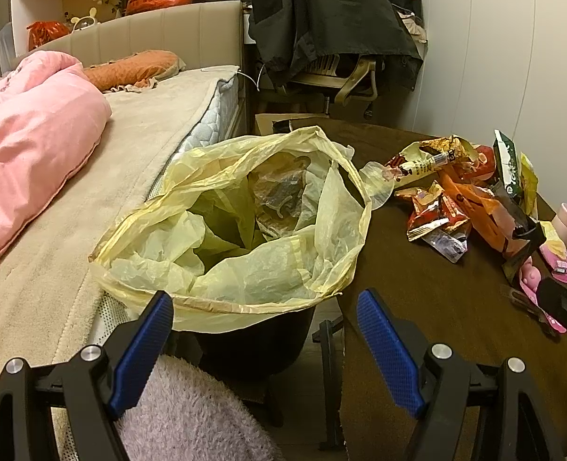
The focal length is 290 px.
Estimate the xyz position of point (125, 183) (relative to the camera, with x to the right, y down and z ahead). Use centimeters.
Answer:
(-21.0, -6.2, 34.2)

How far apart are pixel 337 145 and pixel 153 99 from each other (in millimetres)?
616

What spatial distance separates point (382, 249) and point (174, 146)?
35.4 centimetres

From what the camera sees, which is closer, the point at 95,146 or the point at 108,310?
the point at 108,310

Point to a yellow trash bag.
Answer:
(248,242)

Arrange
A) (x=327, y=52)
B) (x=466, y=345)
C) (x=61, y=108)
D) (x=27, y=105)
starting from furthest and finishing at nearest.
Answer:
1. (x=327, y=52)
2. (x=61, y=108)
3. (x=27, y=105)
4. (x=466, y=345)

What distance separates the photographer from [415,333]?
0.086m

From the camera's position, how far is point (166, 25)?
1.004m

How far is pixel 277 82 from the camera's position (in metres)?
1.125

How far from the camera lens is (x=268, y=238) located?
1.253 ft

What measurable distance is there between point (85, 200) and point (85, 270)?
0.432 ft

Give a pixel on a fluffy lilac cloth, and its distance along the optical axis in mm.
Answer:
(192, 431), 189 mm

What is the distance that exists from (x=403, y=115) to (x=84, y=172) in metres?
1.677

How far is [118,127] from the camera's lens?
0.529 meters

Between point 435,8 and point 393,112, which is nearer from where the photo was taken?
point 435,8

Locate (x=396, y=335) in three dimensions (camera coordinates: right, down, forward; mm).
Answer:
(38, 34, 86)

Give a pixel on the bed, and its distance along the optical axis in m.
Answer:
[45, 251], 0.234 m

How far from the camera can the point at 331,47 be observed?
877 millimetres

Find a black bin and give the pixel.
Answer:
(262, 339)

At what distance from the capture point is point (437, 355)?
0.072 meters

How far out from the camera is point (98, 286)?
0.707 ft
